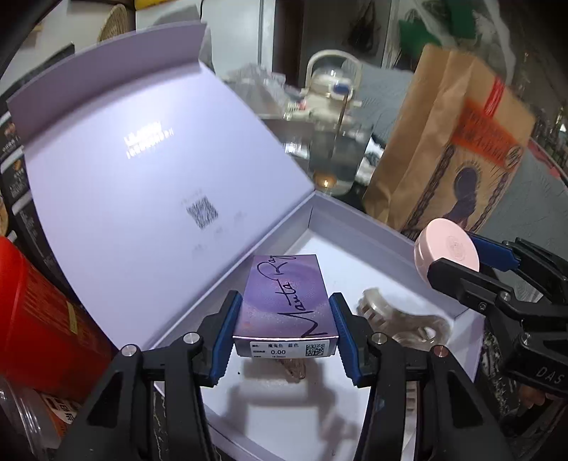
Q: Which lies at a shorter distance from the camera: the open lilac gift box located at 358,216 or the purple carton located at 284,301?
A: It's the purple carton.
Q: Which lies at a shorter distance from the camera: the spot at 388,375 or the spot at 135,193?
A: It's the spot at 388,375.
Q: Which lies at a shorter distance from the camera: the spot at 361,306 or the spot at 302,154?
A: It's the spot at 361,306.
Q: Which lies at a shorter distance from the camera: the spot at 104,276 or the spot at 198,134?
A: It's the spot at 104,276.
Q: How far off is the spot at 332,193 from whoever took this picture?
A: 303 millimeters or so.
